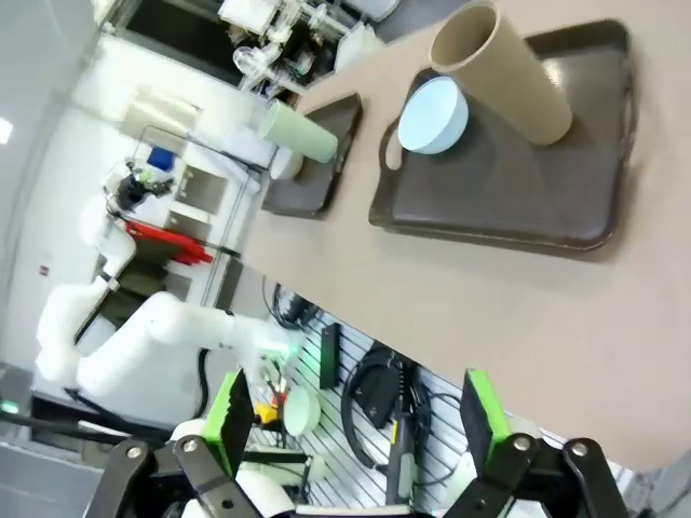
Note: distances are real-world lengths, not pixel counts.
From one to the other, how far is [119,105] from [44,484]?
352.3 cm

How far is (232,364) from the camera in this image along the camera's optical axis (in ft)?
11.12

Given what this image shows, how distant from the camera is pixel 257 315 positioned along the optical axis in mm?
3210

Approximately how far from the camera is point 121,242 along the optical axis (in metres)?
1.01

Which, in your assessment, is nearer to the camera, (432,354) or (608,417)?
(608,417)

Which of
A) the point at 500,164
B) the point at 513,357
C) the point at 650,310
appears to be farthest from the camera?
the point at 500,164

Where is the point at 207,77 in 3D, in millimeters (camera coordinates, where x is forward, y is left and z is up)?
(3579, 1498, 2001)

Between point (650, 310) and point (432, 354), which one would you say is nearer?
point (650, 310)

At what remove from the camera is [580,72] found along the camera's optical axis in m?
0.36

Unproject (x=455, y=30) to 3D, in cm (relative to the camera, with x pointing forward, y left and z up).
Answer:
(33.4, -10.4, 23.8)

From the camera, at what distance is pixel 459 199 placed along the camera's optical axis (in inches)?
18.98

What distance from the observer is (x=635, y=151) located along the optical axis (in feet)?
0.97

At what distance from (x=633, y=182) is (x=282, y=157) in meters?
0.79

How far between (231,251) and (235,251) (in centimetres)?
6.1

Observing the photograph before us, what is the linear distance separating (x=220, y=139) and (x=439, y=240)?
3.89 m

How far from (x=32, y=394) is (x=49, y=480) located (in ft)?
4.17

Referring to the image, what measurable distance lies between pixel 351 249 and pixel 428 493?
0.43 m

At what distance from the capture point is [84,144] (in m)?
3.08

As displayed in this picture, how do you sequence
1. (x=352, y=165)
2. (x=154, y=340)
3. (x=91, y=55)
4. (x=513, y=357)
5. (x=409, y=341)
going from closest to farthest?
(x=513, y=357), (x=409, y=341), (x=352, y=165), (x=154, y=340), (x=91, y=55)

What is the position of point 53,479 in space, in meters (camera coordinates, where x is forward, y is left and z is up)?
(2.203, 2.451, -1.740)

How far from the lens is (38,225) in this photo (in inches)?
117.31

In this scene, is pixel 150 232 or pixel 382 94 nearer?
pixel 382 94

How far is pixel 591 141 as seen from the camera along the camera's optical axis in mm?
340
